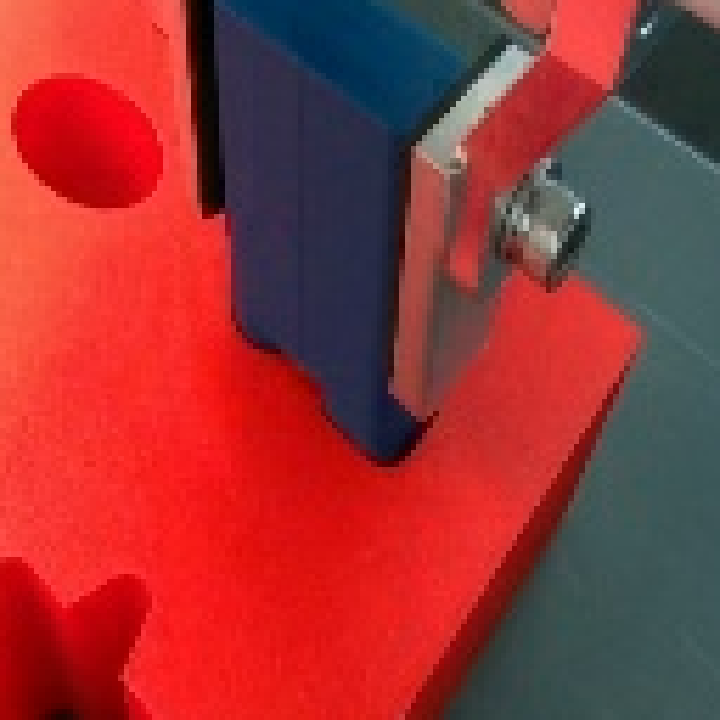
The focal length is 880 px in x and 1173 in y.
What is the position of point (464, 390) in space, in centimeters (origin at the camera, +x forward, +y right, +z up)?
(16.7, 1.9, -0.5)

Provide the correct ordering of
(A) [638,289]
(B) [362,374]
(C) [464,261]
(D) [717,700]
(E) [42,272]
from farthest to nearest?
1. (A) [638,289]
2. (D) [717,700]
3. (E) [42,272]
4. (B) [362,374]
5. (C) [464,261]

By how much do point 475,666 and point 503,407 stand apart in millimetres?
52

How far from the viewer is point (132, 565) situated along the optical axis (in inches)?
5.56

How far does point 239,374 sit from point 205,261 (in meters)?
0.022

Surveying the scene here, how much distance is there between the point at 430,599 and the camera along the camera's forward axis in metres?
0.146

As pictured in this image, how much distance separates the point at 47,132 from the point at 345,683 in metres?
0.122

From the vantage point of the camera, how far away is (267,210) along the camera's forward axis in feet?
0.456

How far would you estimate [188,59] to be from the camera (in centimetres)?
13.4

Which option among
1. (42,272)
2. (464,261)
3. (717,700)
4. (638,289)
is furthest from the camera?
(638,289)

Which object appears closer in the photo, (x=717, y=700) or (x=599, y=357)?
(x=599, y=357)

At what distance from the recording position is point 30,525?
0.142 metres

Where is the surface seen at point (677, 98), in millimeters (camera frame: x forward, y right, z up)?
(280, 96, 59)

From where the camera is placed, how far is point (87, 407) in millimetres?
154

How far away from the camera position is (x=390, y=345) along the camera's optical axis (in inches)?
5.44

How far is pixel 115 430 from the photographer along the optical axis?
0.503ft

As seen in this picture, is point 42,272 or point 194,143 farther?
point 42,272

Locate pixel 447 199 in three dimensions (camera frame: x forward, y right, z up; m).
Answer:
(0.111, 0.011, 0.015)

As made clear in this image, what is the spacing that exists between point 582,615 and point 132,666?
4.38 inches

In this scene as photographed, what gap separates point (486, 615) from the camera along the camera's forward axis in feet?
0.558

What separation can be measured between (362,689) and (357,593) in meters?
0.013

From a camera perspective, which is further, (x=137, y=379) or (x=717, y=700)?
(x=717, y=700)

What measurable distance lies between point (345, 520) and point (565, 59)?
72mm
